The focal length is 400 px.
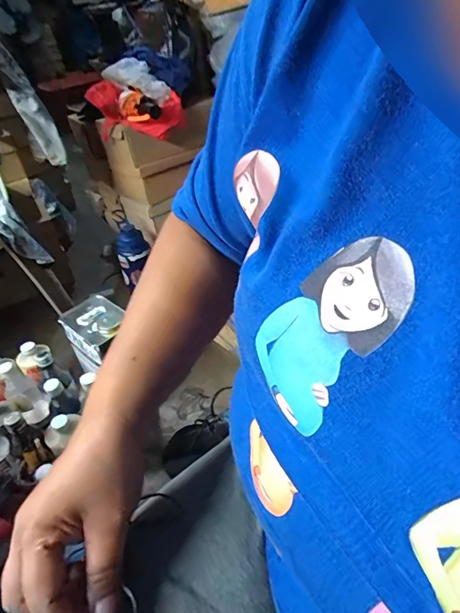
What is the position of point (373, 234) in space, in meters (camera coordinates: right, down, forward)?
(0.059, -0.030, 0.164)

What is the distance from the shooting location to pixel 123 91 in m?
1.00

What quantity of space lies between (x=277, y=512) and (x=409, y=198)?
0.16m

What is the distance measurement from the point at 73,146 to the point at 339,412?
1.89 meters

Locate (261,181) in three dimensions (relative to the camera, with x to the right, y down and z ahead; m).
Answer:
(0.016, -0.065, 0.207)

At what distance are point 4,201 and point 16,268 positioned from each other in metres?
0.28

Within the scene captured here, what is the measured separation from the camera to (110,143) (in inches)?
40.47

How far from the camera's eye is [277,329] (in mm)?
181

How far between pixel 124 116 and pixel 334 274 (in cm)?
98.3

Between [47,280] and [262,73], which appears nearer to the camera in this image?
[262,73]

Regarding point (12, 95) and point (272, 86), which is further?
point (12, 95)

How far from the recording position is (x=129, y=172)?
1.12 metres

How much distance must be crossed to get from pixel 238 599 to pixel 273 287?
0.22m

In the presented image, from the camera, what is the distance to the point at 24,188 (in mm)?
1219

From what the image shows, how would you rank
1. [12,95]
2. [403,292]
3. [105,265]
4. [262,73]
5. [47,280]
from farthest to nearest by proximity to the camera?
[105,265] > [47,280] > [12,95] > [262,73] > [403,292]

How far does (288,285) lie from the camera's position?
180mm

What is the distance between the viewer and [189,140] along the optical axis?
1.06 metres

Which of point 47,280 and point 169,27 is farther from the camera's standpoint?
point 47,280

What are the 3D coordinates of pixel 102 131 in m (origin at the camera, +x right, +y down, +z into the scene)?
(-0.329, -0.451, 1.028)

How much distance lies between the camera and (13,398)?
2.771 feet

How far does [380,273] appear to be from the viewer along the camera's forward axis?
160 mm

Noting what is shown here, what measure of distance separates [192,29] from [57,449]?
1.06 m

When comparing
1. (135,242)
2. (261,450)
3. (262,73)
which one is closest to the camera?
(262,73)
